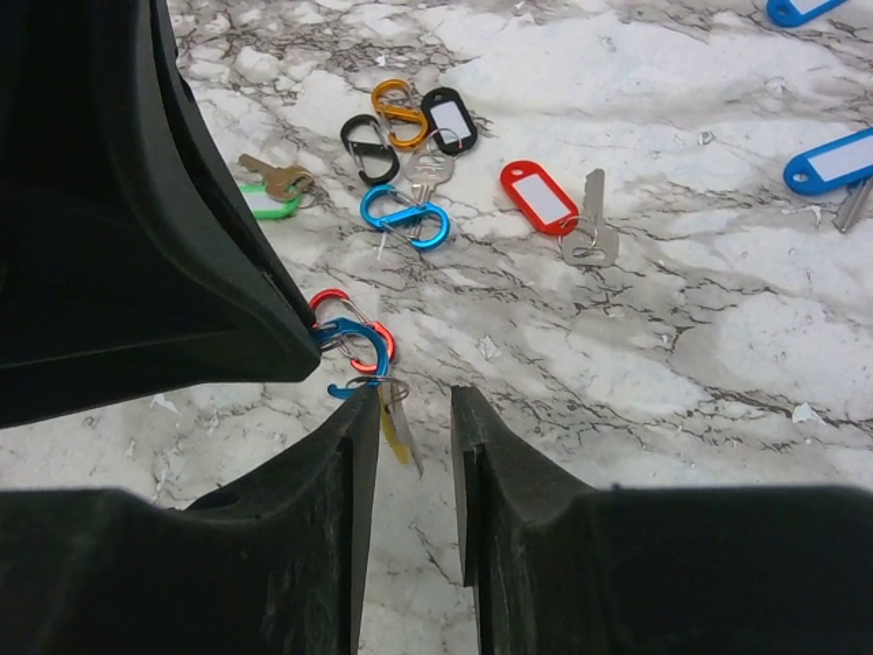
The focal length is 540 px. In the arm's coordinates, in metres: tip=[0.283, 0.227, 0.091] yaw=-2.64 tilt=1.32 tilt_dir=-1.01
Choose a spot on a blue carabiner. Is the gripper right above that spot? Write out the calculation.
Blue carabiner: pixel (411, 214)
Going straight down, the gripper lands at: (414, 395)
Error right in the image ~ -0.018 m
Error up in the image ~ 0.113 m
Image right, in the arm's axes = (cos(yaw), sin(yaw)) = (cos(-2.64), sin(-2.64)) = (-0.877, -0.481)
Image up, in the arm's axes = (-sin(yaw), cos(yaw)) = (0.481, -0.877)
Move = error right * image right + error up * image up = -0.018 * (-0.877, -0.481) + 0.113 * (0.481, -0.877) = (0.070, -0.090) m
Target = tip + move = (0.283, 0.227) + (0.070, -0.090) = (0.353, 0.137) m
Length of the move = sqrt(0.070**2 + (-0.090)**2) = 0.114 m
Lined up (within 0.02 m)? 0.114 >= 0.02, so no
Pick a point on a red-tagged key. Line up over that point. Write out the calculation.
Red-tagged key: pixel (553, 212)
Going straight down, the gripper lands at: (414, 395)
Error right in the image ~ 0.048 m
Error up in the image ~ 0.107 m
Image right, in the arm's axes = (cos(yaw), sin(yaw)) = (cos(-2.64), sin(-2.64)) = (-0.877, -0.481)
Image up, in the arm's axes = (-sin(yaw), cos(yaw)) = (0.481, -0.877)
Move = error right * image right + error up * image up = 0.048 * (-0.877, -0.481) + 0.107 * (0.481, -0.877) = (0.009, -0.117) m
Target = tip + move = (0.283, 0.227) + (0.009, -0.117) = (0.292, 0.110) m
Length of the move = sqrt(0.009**2 + (-0.117)**2) = 0.117 m
Lined up already (within 0.02 m)? 0.117 >= 0.02, so no
